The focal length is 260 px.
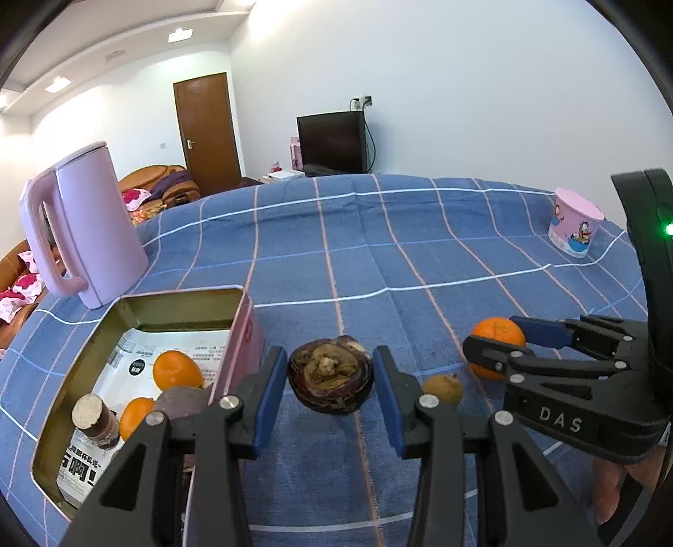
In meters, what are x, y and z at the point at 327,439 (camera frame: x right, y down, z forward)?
(-0.001, 0.090, 0.134)

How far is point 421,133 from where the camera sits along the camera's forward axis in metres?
1.155

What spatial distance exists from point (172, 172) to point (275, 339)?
373.7cm

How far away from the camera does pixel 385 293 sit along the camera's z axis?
0.235 metres

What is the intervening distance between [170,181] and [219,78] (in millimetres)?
1997

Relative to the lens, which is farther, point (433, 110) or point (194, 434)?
point (433, 110)

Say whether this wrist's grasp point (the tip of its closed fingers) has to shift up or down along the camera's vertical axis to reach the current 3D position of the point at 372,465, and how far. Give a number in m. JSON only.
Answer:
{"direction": "down", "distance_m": 0.065}

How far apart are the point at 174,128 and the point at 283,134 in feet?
6.809

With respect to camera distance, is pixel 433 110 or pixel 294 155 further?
pixel 294 155

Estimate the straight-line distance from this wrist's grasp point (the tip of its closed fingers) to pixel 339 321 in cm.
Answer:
8.3

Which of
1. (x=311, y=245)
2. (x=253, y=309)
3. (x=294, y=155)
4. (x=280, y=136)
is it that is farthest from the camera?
(x=280, y=136)

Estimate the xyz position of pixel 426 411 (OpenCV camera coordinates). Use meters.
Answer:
(0.031, 0.039, 0.070)

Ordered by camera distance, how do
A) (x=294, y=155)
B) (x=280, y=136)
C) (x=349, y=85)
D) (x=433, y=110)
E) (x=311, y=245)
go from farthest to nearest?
1. (x=280, y=136)
2. (x=294, y=155)
3. (x=349, y=85)
4. (x=433, y=110)
5. (x=311, y=245)

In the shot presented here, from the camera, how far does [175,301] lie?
19.3cm

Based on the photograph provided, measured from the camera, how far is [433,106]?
100.0 centimetres

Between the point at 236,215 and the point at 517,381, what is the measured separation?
0.365 metres

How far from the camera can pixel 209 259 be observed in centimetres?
31.6

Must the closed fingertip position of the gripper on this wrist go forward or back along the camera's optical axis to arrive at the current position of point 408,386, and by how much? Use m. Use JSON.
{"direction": "back", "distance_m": 0.046}

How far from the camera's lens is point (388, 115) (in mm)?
1271

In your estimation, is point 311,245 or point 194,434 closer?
point 194,434

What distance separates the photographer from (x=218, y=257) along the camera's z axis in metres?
0.316

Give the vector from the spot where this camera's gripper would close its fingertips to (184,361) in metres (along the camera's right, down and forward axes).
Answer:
(-0.100, 0.016, 0.023)

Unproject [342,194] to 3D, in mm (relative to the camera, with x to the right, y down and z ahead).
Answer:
(18, -130, 344)

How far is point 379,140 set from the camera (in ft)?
4.692

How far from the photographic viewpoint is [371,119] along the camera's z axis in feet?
4.573

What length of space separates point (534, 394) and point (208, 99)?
15.081ft

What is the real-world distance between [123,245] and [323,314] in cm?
30.0
